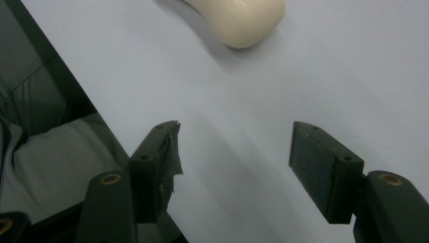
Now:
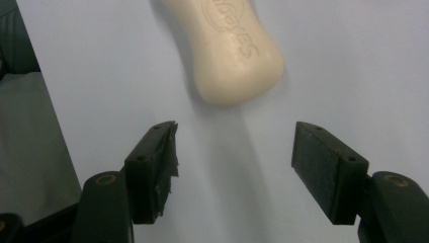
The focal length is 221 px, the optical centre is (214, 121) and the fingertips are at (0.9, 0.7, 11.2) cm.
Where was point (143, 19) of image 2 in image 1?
[151, 12]
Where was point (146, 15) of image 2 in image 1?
[152, 9]
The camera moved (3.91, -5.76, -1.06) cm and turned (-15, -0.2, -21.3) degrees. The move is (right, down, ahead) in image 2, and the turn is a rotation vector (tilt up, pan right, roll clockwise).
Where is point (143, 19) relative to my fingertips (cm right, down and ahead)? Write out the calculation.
Same point in image 1: (151, 12)
Lens distortion: small
Without the rotation = (151, 12) rotated by (15, 0.2, 21.3) degrees = (204, -92)
Parallax in y = -92 − 19 = -111 px
Pixels from centre = -92 − 121 = -213 px
Depth = (focal length × move down − pixels from centre × move ahead) / parallax = (221 × (-5.76) − (-213) × (-1.06)) / (-111) = (-1272.96 − 225.78) / (-111) = -1498.74 / (-111) = 13.5 cm
Right of the camera = (x − centre x) × depth / focal length = (143 − 214) × 13.5 / 221 = -4.3 cm
Down from the camera = (y − centre y) × depth / focal length = (19 − 121) × 13.5 / 221 = -6.2 cm
From the fingertips = (right, down, depth) − fingertips = (-4.3, -6.2, 13.5) − (0.9, 0.7, 11.2) = (-5.2, -6.9, 2.3) cm
Between the fingers? no
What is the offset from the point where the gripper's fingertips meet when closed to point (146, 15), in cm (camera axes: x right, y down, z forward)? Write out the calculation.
Same point in image 1: (152, 9)
Lens distortion: small
Without the rotation = (152, 9) rotated by (15, 0.2, 21.3) degrees = (206, -95)
Parallax in y = -95 − 15 = -110 px
Pixels from centre = -95 − 121 = -216 px
Depth = (focal length × move down − pixels from centre × move ahead) / parallax = (221 × (-5.76) − (-216) × (-1.06)) / (-110) = (-1272.96 − 228.96) / (-110) = -1501.92 / (-110) = 13.7 cm
Right of the camera = (x − centre x) × depth / focal length = (146 − 214) × 13.7 / 221 = -4.2 cm
Down from the camera = (y − centre y) × depth / focal length = (15 − 121) × 13.7 / 221 = -6.6 cm
From the fingertips = (right, down, depth) − fingertips = (-4.2, -6.6, 13.7) − (0.9, 0.7, 11.2) = (-5.1, -7.3, 2.5) cm
Between the fingers? no
